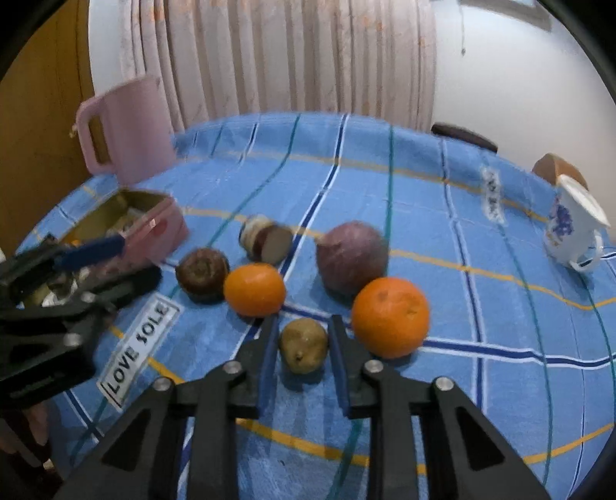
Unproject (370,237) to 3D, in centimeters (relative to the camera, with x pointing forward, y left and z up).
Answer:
(13.6, -4.2, 1.5)

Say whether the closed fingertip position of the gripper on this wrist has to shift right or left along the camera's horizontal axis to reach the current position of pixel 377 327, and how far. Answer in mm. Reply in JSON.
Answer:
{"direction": "right", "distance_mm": 38}

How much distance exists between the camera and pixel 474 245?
189 mm

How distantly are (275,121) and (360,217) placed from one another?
25.7 cm

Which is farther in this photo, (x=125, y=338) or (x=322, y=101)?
(x=322, y=101)

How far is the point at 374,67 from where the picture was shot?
1154 mm

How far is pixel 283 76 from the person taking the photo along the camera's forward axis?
0.937 m

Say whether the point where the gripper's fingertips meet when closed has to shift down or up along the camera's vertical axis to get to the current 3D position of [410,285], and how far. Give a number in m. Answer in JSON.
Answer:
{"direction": "up", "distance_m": 0.024}

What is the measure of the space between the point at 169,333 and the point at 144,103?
0.416m

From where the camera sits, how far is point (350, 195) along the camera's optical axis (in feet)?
0.834

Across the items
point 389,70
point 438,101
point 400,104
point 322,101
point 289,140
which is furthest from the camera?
point 438,101

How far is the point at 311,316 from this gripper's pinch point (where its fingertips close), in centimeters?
2.3

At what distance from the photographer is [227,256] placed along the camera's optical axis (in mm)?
195

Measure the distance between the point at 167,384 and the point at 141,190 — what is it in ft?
0.820

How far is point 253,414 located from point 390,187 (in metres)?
0.277

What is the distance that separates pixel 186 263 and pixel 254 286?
6.2 cm

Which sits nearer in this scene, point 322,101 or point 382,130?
point 382,130

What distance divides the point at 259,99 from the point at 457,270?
4.070 ft

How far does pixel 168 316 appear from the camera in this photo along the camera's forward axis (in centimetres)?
15.3

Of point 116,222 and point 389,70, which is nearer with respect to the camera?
point 116,222

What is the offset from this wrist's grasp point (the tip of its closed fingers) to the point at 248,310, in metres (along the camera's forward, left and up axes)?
(0.010, 0.033, 0.008)

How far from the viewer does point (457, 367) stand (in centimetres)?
11.2

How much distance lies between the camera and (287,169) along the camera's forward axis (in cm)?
30.9

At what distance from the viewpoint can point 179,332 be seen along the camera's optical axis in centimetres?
14.4

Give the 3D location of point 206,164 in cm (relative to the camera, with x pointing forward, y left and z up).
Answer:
(36.0, 16.3, 17.1)

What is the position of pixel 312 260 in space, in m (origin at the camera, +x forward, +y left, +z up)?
(0.187, -0.009, 0.003)

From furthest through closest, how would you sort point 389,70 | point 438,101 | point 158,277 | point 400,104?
point 438,101 > point 400,104 > point 389,70 > point 158,277
